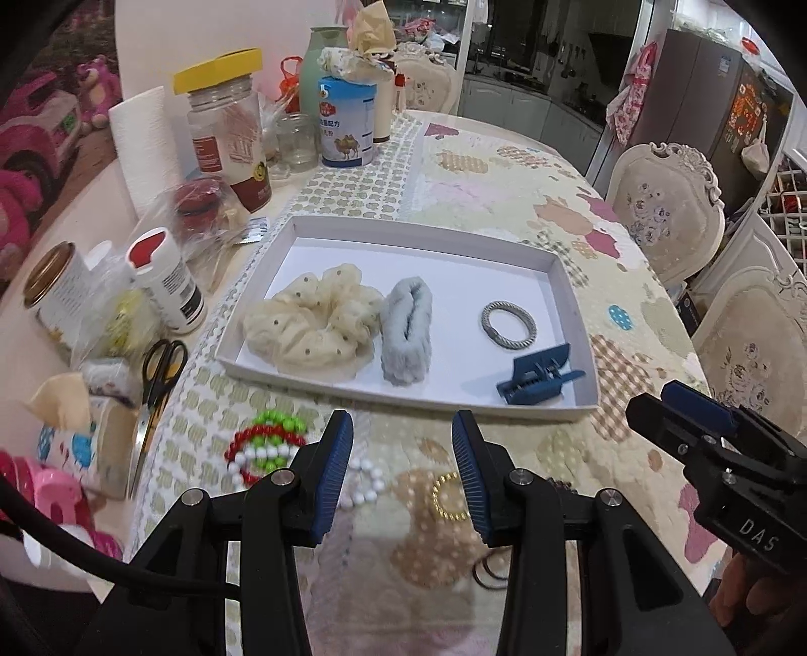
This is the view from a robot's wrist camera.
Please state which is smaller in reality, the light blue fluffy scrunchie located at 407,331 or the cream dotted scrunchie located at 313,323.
the light blue fluffy scrunchie
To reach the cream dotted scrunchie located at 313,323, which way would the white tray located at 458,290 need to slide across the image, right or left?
left
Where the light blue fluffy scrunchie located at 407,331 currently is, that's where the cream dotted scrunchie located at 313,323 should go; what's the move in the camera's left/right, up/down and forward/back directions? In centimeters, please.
right by 8.0 cm, down by 0.8 cm, back by 1.8 cm
